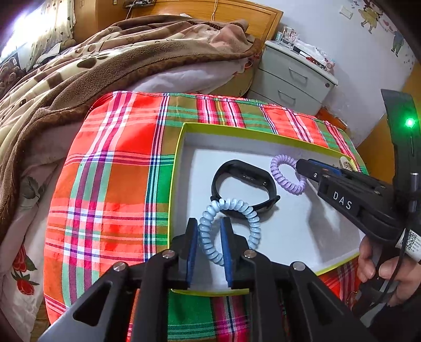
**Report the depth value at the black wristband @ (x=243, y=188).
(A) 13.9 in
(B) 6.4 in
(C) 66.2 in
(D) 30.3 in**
B

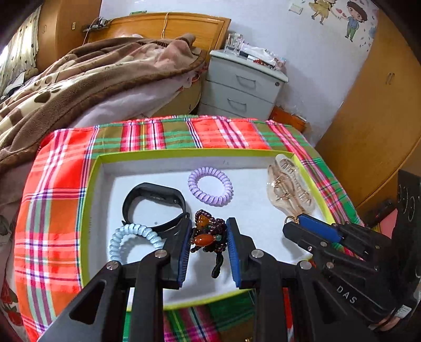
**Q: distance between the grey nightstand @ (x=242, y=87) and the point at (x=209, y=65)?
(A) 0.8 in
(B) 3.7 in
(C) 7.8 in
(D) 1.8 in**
C

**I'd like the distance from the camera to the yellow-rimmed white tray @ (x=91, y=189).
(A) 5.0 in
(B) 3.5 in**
A

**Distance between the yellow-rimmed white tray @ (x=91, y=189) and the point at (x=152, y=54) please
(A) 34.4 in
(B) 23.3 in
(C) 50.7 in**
A

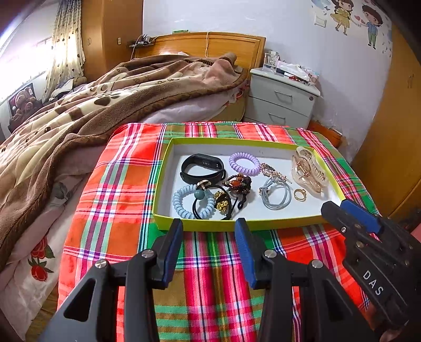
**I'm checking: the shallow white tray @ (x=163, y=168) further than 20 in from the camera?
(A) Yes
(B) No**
B

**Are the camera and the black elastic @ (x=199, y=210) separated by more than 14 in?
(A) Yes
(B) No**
B

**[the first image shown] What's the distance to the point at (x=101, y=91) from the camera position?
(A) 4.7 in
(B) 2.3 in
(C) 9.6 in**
C

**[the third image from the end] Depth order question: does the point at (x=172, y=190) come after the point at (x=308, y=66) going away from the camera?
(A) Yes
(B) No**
B

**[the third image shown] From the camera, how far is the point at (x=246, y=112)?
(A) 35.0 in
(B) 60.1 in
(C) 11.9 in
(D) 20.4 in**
A

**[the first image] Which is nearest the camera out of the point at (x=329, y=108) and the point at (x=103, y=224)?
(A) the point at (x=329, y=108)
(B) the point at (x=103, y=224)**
B

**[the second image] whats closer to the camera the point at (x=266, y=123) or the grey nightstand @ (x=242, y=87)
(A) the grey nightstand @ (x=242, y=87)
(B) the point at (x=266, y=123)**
B

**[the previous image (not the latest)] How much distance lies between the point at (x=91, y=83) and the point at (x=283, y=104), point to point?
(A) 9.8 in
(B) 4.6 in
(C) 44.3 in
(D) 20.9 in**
C

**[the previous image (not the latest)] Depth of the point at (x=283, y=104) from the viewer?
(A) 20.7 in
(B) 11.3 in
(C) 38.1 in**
C

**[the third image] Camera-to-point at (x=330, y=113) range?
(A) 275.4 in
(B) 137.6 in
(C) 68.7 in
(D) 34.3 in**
D

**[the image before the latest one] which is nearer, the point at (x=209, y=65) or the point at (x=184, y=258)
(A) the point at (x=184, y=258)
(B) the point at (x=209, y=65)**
A

